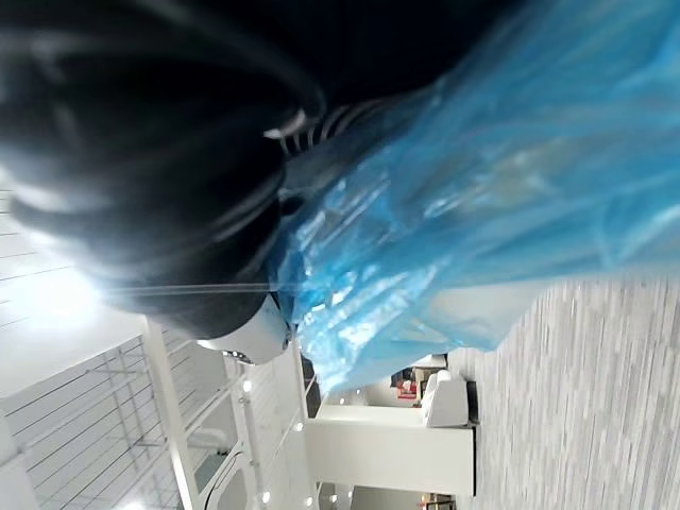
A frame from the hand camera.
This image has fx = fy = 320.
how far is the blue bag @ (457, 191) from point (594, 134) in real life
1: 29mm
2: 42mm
2: 42mm

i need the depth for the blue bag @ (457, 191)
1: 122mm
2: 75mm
2: 75mm

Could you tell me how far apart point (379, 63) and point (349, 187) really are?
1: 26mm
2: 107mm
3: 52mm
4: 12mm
1: 26mm

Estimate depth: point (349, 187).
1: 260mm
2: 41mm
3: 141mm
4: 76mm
4: 76mm

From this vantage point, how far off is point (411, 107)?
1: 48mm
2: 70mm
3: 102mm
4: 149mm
2: 70mm

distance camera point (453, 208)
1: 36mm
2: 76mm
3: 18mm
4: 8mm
2: 76mm

